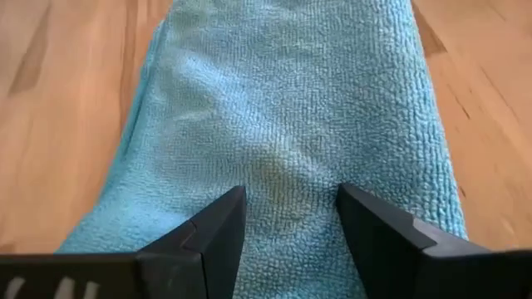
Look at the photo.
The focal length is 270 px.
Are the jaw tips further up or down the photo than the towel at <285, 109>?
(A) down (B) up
A
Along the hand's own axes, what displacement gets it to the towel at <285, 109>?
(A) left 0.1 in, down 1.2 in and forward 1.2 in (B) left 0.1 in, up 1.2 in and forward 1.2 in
B
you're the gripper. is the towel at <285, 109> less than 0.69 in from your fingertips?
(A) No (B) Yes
A
